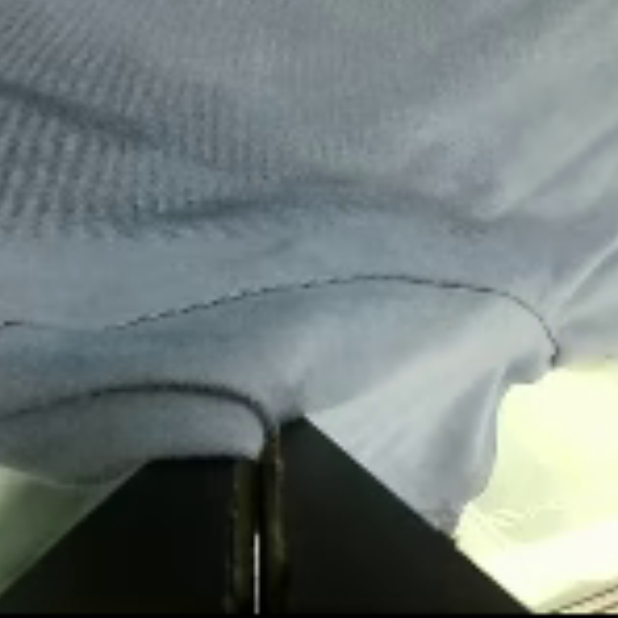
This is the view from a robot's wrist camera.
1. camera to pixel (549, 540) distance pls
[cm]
39.4
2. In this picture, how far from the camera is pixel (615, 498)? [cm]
41.1
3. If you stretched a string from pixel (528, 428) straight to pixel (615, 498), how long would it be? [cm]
10.5
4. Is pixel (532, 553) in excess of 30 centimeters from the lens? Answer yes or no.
Yes
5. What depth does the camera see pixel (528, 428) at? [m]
0.329
